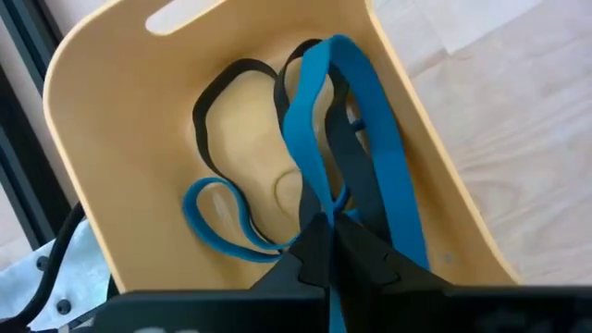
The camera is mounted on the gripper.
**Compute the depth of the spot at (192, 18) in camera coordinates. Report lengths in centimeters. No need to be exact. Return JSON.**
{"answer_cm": 14}

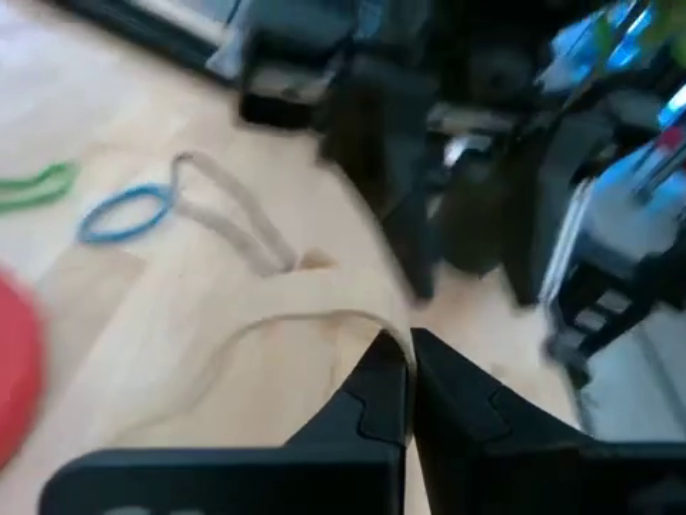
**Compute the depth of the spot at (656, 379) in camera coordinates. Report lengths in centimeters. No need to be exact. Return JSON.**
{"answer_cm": 226}

